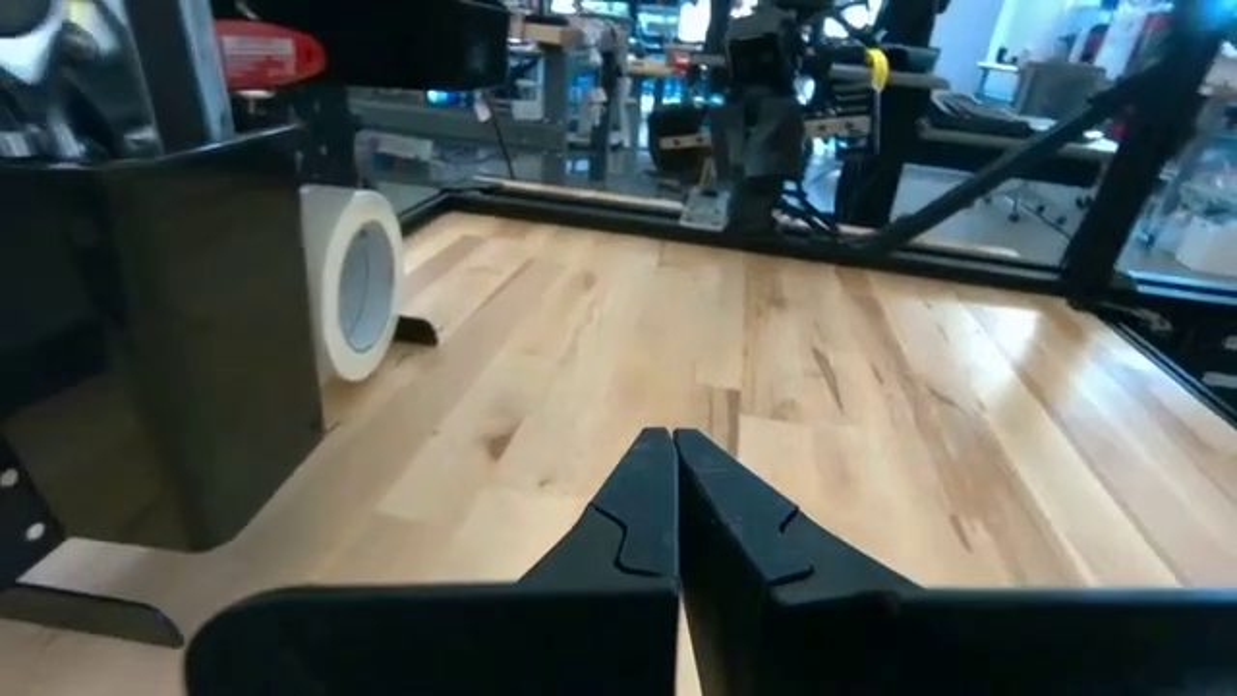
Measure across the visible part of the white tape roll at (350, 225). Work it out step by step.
Actual size ≈ 11.2 cm
Opposite edges: (349, 190), (358, 379)
Size in pixels = √((358 − 349)² + (379 − 190)²) = 189 px
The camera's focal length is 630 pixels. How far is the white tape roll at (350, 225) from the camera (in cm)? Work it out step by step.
Depth = focal length × actual size / size in pixels = 630 × 11.2 / 189 = 37.3 cm
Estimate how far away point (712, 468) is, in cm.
8.9
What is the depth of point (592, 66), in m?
2.287
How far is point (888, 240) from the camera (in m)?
0.705
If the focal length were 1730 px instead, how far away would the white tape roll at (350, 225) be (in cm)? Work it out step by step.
Depth = focal length × actual size / size in pixels = 1730 × 11.2 / 189 = 102.5 cm
